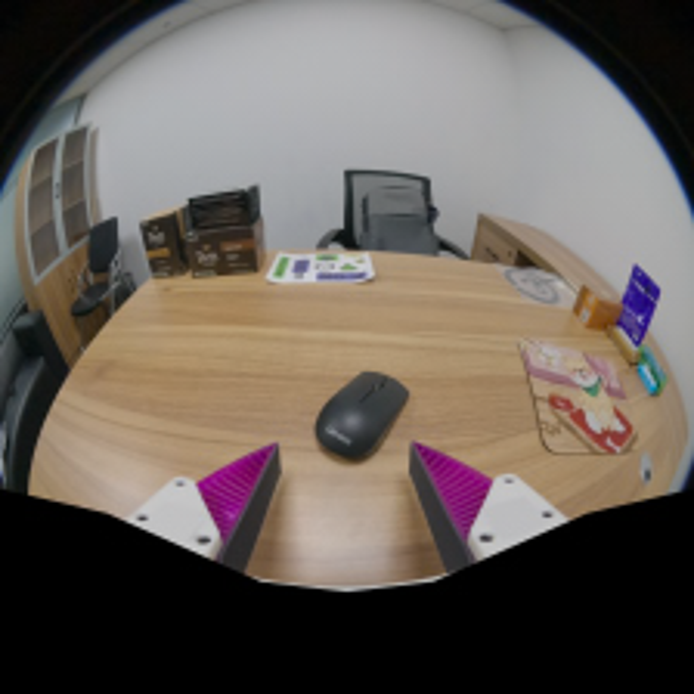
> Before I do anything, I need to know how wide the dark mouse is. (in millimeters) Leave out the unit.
55
